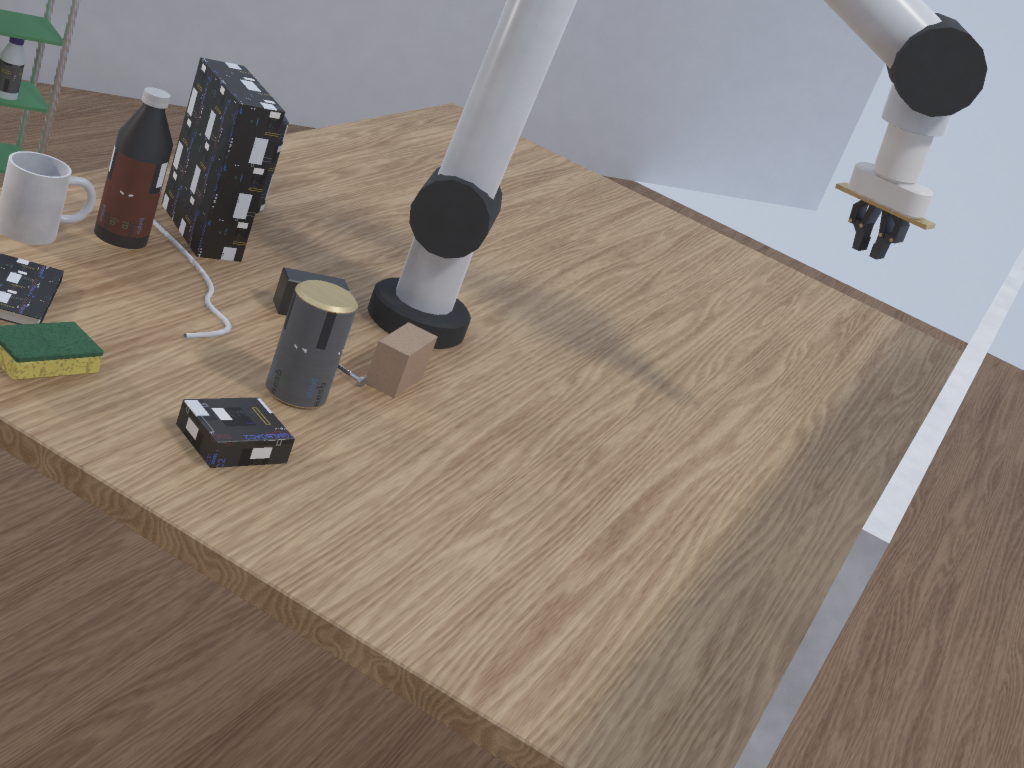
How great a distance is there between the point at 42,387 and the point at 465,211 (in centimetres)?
53.9

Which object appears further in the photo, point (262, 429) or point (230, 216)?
point (230, 216)

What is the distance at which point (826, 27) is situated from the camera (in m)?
6.14

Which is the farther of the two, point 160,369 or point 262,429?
point 160,369

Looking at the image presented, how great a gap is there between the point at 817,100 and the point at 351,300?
5.22 metres

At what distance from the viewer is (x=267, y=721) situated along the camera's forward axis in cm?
235.0

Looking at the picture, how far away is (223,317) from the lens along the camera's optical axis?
1.61 m

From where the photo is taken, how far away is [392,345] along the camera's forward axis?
1583 millimetres

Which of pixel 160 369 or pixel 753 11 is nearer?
pixel 160 369

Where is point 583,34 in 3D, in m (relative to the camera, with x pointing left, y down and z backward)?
(-0.274, -1.341, -5.548)

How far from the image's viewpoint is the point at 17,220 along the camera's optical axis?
160.4 cm

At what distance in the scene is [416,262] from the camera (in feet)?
5.68

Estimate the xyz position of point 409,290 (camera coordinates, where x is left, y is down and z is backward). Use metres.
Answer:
(0.124, -0.113, -1.744)

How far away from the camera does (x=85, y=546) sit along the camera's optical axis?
2588 millimetres

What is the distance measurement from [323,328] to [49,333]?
0.868 feet

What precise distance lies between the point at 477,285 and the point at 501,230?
0.859ft

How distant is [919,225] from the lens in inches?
63.71
